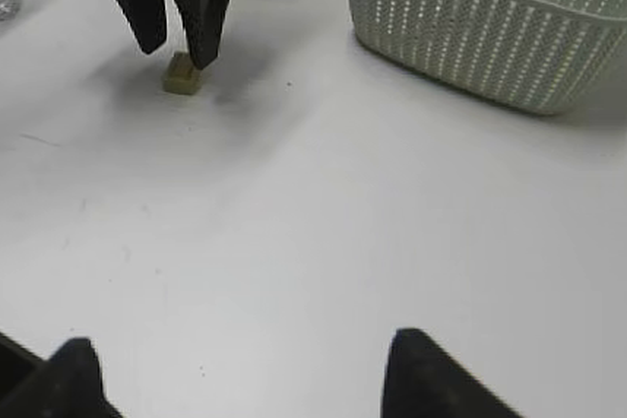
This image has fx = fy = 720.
alignment move for the basket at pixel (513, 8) (inches)? To point right at the basket, I need to shift 6.7 inches to the right and 0.8 inches up.
How far is the basket from where the picture was taken (inches)? In this image, the depth of the basket is roughly 17.4 inches.
How far is the eraser from the end of the gripper fingers (inches)? The distance separating the eraser from the fingertips is 16.1 inches.
